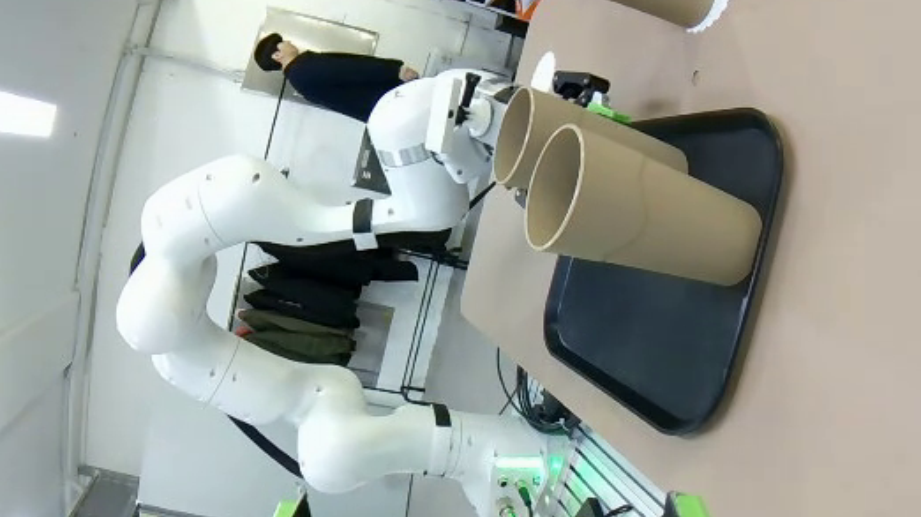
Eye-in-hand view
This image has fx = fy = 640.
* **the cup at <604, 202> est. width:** 7.3 cm
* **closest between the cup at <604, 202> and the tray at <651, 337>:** the cup
